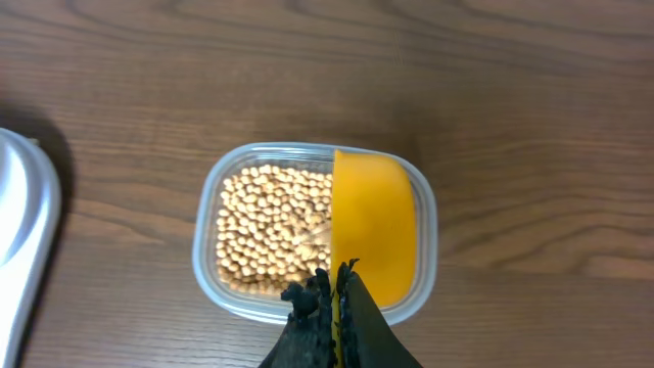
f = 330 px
Answer this for the image: the spot at (263, 234) closer to the camera than the spot at (49, 196)?
A. No
B. Yes
=> B
Answer this for the image: the spot at (505, 229) closer to the camera than the spot at (597, 51)?
A. No
B. Yes
=> B
Checking: how far is the spot at (505, 229) from the spot at (597, 51)?
A. 220 mm
B. 127 mm
=> A
distance from camera to the spot at (454, 241)?
A. 292 mm
B. 640 mm
=> A
What's the depth of the spot at (644, 210) in this frame?
A. 300 mm
B. 423 mm
=> A
